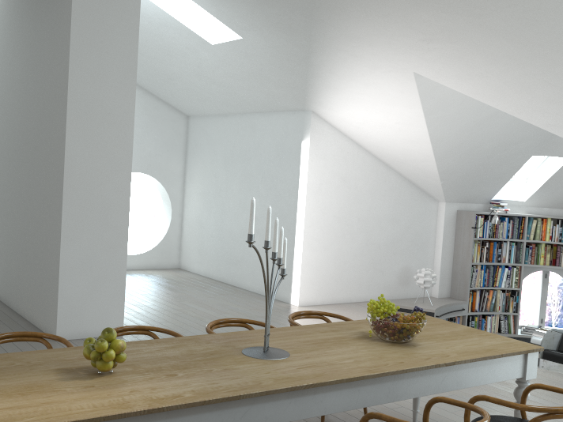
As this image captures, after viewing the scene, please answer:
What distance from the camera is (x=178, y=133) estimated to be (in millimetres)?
11837

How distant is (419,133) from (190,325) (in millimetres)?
3557

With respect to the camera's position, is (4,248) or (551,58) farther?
(4,248)

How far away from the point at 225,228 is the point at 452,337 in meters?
6.65

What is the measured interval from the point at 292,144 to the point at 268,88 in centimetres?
89

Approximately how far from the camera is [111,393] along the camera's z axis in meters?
2.99

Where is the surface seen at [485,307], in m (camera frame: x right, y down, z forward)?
(3.16, 1.49, 10.97)

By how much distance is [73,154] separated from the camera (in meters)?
6.72

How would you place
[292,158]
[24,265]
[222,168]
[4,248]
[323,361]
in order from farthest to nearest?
[222,168]
[292,158]
[4,248]
[24,265]
[323,361]

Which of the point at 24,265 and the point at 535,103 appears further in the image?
the point at 24,265

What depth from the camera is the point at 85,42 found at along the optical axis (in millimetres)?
6690

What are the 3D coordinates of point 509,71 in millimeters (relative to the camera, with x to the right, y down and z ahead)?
(2023, -1239, 6302)

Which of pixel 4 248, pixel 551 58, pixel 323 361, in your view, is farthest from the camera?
pixel 4 248

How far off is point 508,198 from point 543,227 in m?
0.69

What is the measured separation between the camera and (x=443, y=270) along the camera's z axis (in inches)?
428

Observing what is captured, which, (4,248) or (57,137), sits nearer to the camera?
(57,137)

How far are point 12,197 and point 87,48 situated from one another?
235 centimetres

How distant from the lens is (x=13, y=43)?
8.18 m

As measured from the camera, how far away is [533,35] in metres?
5.62

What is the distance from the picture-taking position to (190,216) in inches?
464

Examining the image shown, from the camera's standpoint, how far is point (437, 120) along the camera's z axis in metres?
8.17

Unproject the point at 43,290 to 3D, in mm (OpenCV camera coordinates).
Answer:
(-2450, 817, 7120)

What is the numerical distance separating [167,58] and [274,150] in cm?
195
